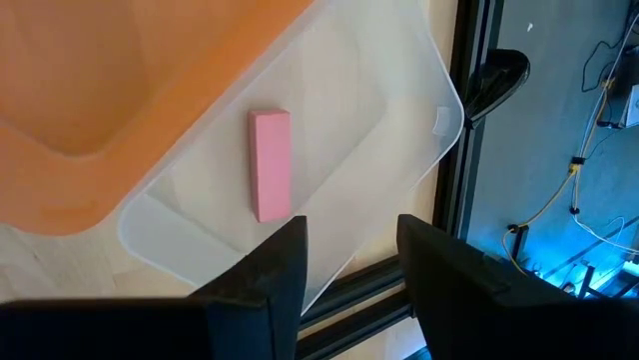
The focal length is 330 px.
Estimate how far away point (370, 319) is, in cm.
33.6
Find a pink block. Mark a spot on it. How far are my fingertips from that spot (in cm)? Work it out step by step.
Where the fingertips would meet: pixel (351, 234), depth ≈ 10.9 cm
Pink block: pixel (270, 123), depth ≈ 20.6 cm
Ahead = object depth - fingertip depth = 20.6 - 10.9 = 9.7 cm
Right of the fingertips ≈ -4.2 cm
Down from the fingertips ≈ -5.4 cm
Straight-line distance = sqrt(ahead^2 + right^2 + down^2) = sqrt(9.7^2 + (-4.2)^2 + (-5.4)^2) = 11.9 cm
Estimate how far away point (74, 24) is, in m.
0.156
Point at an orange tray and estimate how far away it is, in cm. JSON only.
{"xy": [118, 66], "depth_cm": 17.0}
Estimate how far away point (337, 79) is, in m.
0.237
